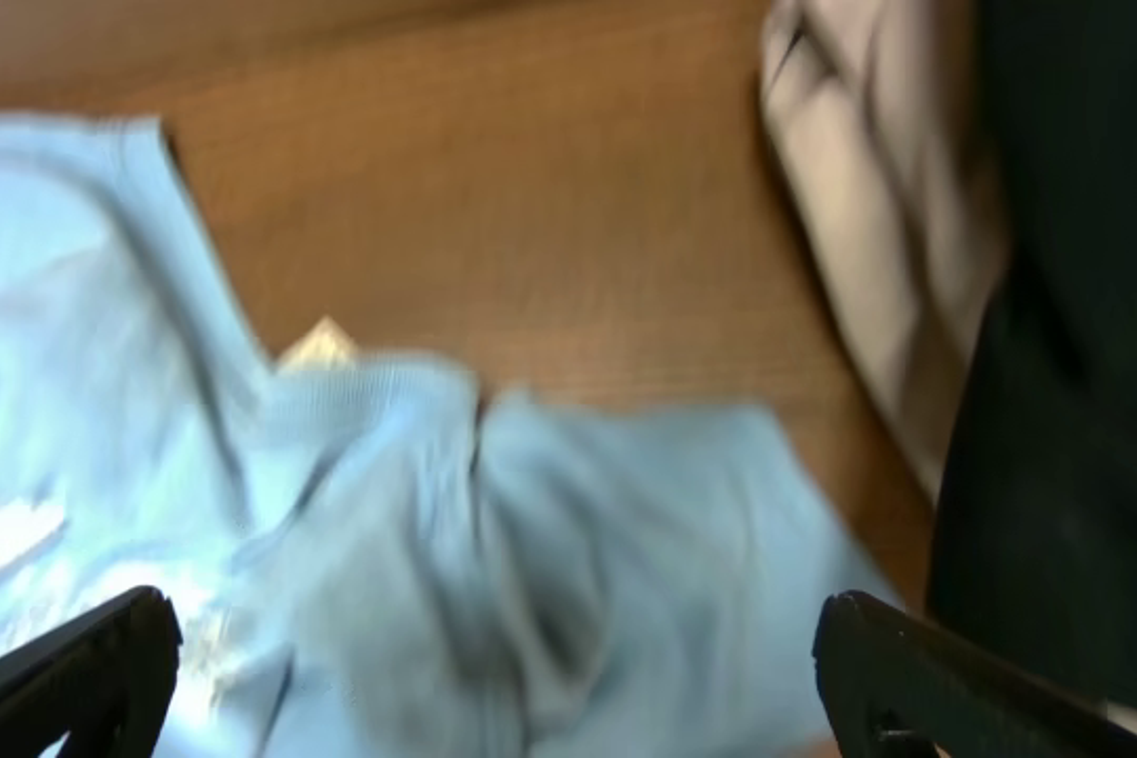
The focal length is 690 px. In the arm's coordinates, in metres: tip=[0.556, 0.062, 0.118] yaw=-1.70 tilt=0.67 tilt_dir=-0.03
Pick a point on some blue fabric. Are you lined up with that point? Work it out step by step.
Blue fabric: at (527, 582)
Spot straight below the gripper: (525, 580)
Offset right in the image ≈ 0.000 m
Offset up in the image ≈ -0.001 m
Image right, in the arm's axes = (cos(yaw), sin(yaw)) = (cos(-1.70), sin(-1.70)) = (-0.129, -0.992)
Image up, in the arm's axes = (-sin(yaw), cos(yaw)) = (0.992, -0.129)
Move = offset right × image right + offset up × image up = 0.000 × (-0.129, -0.992) + (-0.001) × (0.992, -0.129) = (-0.001, 0.000) m
New position = tip + move = (0.556, 0.062) + (-0.001, 0.000) = (0.555, 0.062) m
Length of the move = √((-0.001)² + 0.000²) = 0.001 m
Lined up (within 0.02 m)? 0.001 < 0.02, so yes
